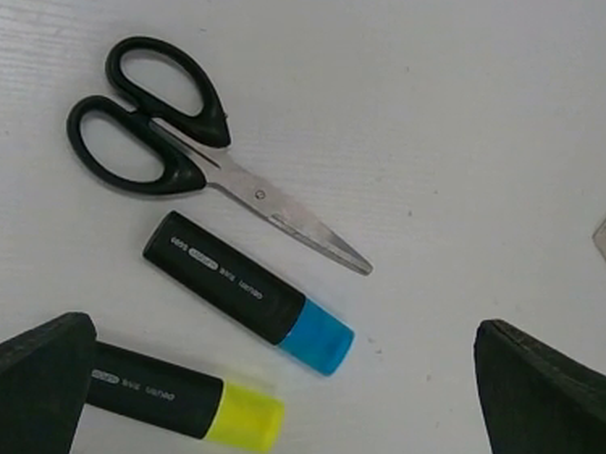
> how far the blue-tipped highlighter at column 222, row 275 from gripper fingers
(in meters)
approx. 0.13 meters
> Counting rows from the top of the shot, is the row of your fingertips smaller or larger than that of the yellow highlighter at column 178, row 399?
smaller
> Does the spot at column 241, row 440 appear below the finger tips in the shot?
yes
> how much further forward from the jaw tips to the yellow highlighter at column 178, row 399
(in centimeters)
approx. 4 centimeters
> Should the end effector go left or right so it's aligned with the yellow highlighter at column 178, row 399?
left
